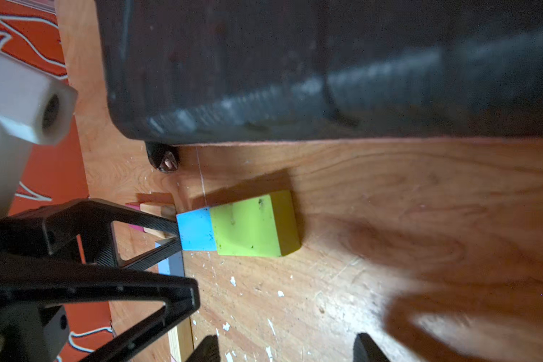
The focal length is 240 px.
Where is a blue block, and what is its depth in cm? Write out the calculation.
Position in the image: (195, 228)
Edge pixels: (192, 211), (199, 250)
Size in the image = √((199 − 192)² + (250 − 211)²) = 40 px
Real size ≈ 2.8 cm
Depth = focal length × real size ÷ size in the image = 240 × 2.8 ÷ 40 = 16.8 cm
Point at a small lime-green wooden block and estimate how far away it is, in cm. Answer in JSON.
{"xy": [255, 225], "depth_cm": 12.7}
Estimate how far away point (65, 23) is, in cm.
46.6
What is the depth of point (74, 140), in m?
0.58
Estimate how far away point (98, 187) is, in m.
0.49
